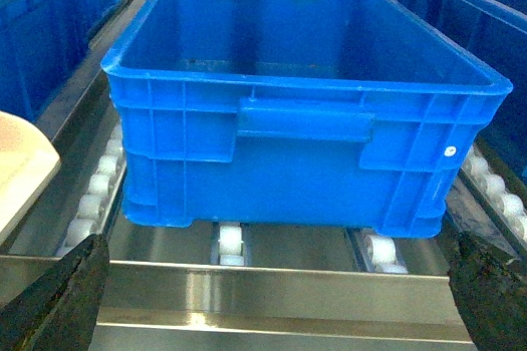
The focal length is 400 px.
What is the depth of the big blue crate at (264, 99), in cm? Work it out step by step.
Physical size ≈ 31.3 cm
Opposite edges: (111, 93), (494, 110)
Apparent size = √((494 - 111)² + (110 - 93)²) = 383 px
Depth = focal length · physical size / apparent size = 400 · 31.3 / 383 = 32.7 cm
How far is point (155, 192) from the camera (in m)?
0.378
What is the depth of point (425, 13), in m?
0.730
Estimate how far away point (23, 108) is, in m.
0.528
